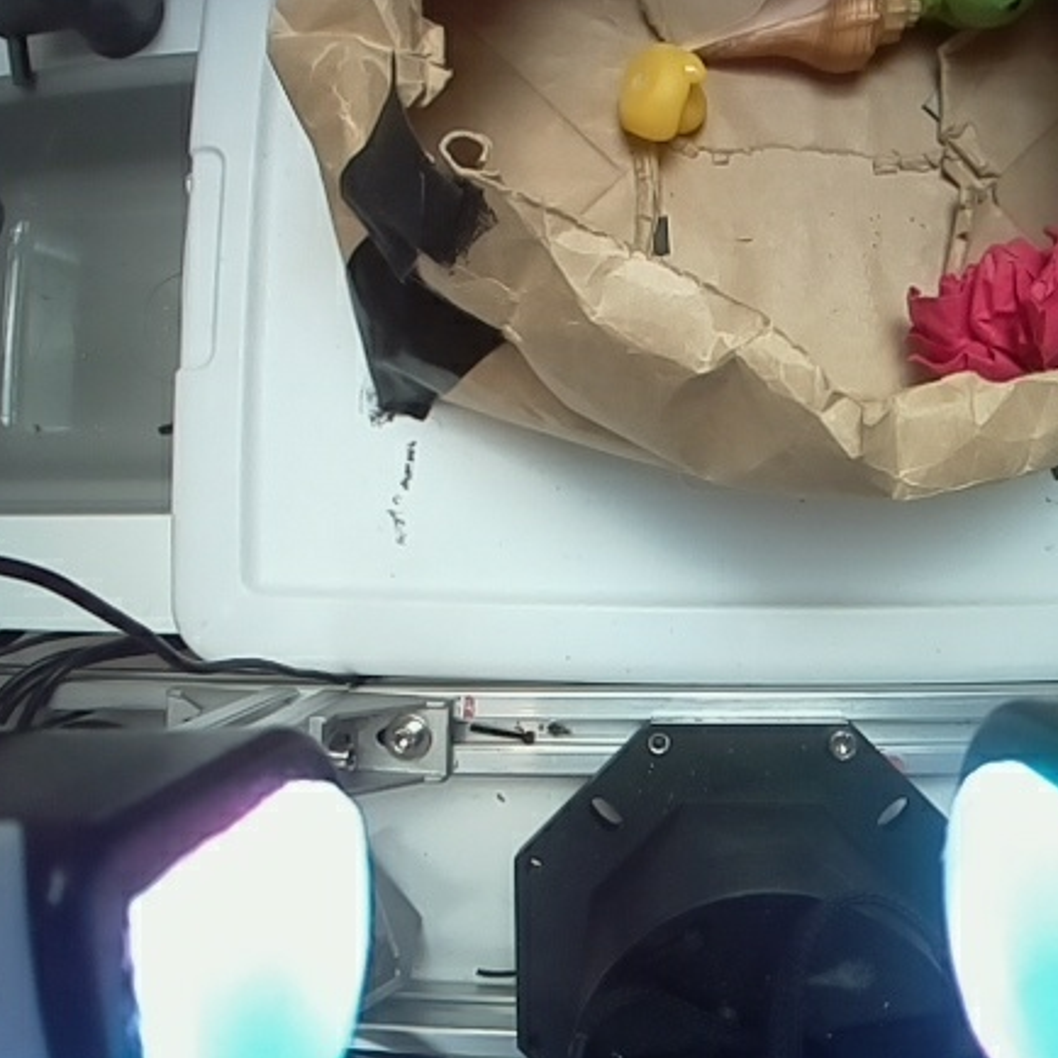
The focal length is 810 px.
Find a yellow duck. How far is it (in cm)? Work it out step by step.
Pixel: (661, 93)
Edge pixels: (661, 45), (661, 142)
Apparent size = 142 - 45 = 97 px
Real size ≈ 3.2 cm
Distance from the camera = focal length · real size / apparent size = 810 · 3.2 / 97 = 26.7 cm
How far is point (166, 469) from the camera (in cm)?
29.3
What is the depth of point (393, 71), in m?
0.195
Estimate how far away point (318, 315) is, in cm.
28.0
